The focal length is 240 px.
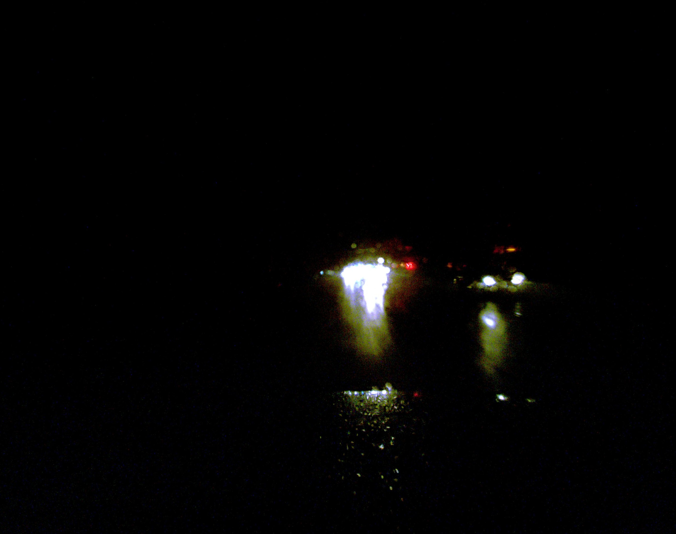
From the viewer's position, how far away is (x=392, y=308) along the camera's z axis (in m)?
9.17

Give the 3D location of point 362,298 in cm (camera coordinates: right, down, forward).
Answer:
(124, 152, 1260)

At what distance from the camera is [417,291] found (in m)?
15.3

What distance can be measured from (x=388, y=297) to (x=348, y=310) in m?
4.12

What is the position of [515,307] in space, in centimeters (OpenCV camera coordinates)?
(663, 141, 890)

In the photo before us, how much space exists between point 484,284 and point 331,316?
8.83 metres

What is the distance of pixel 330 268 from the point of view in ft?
256

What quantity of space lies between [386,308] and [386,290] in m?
7.58

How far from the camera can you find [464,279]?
12772mm

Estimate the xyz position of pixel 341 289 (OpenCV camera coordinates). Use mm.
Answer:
(177, 1515, 18447)

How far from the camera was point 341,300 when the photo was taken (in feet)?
39.1

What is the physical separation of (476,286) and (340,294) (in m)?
7.28

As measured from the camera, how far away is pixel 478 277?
12.6m

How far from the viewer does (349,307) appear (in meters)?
9.64

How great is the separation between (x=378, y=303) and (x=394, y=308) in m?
1.50

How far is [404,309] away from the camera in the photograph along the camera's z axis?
905 cm

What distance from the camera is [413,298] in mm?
11733
